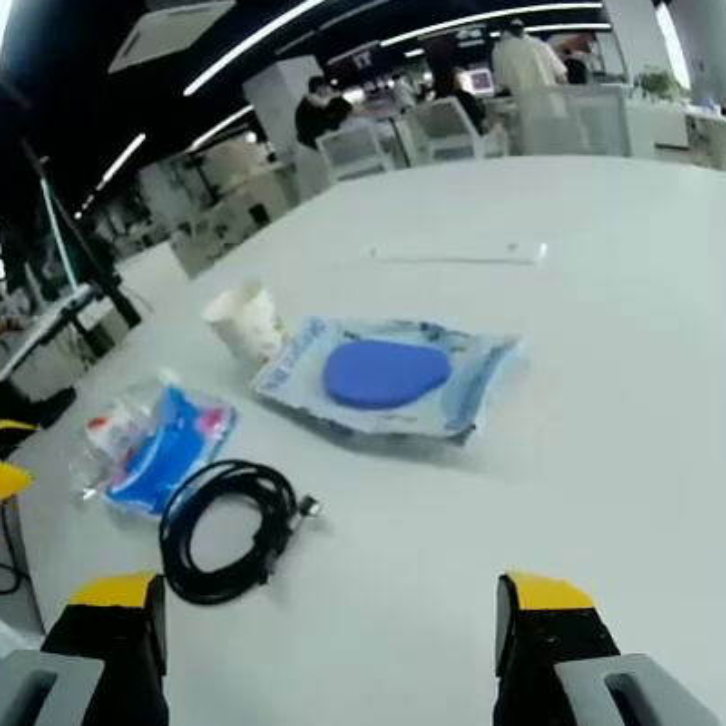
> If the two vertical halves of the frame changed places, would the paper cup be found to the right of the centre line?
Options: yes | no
yes
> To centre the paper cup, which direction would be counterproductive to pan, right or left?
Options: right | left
right
